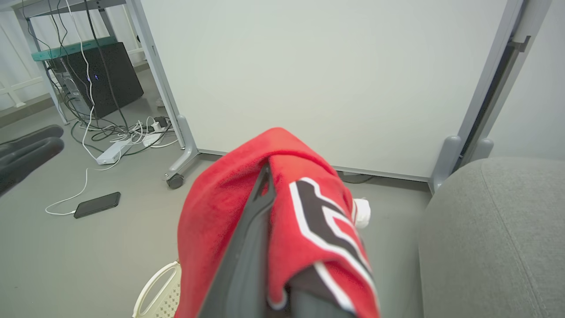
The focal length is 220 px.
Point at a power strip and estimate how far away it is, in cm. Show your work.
Position in the image: (120, 147)
Edges: (100, 165), (129, 140)
Apparent span = sqrt((129 - 100)^2 + (165 - 140)^2) = 38 px
Physical span: about 20.6 cm
Distance from the camera = focal length * physical span / apparent span = 220 * 20.6 / 38 = 119.3 cm
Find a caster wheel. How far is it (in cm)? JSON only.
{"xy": [175, 181], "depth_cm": 85.8}
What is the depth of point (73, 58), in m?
1.306
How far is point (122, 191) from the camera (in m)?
0.886
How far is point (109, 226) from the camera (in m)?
0.741
